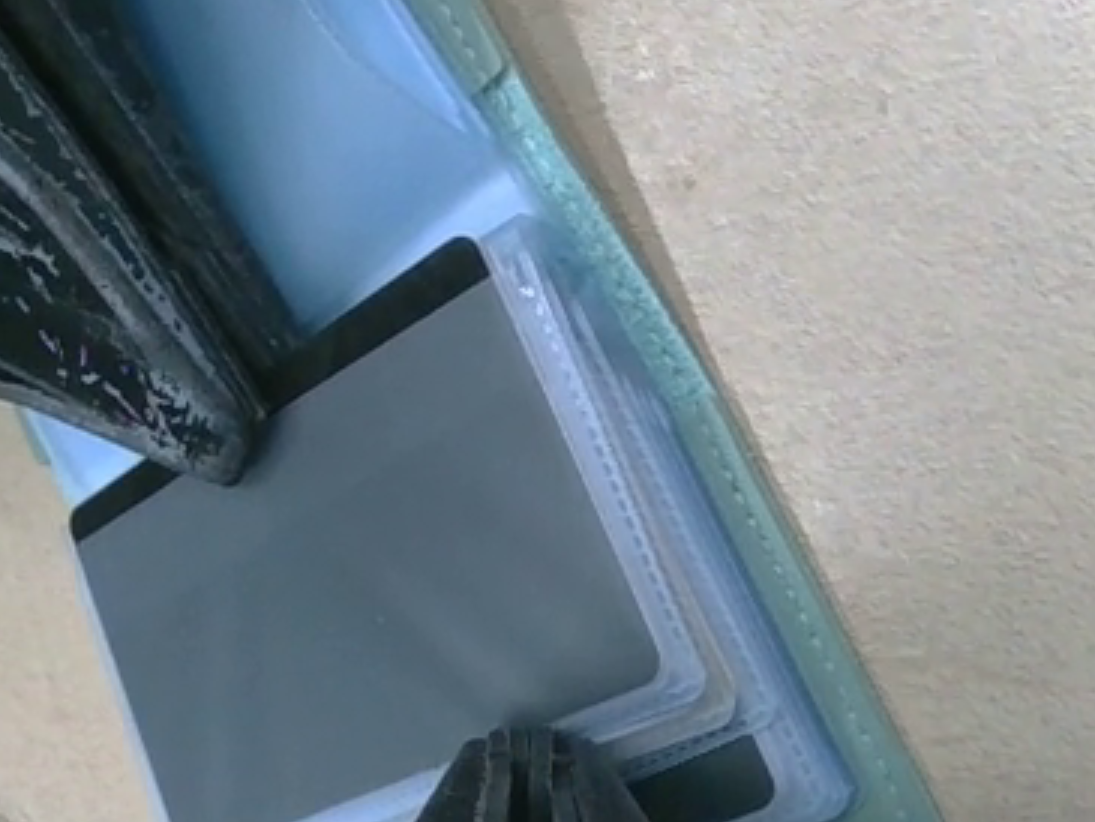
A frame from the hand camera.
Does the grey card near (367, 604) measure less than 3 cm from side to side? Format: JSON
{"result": false}
